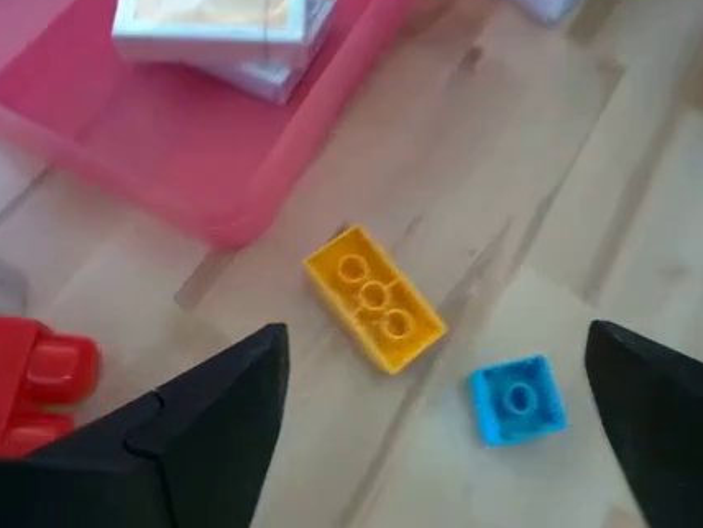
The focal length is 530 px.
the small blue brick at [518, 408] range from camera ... 232 millimeters
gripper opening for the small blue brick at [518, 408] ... 36 millimeters
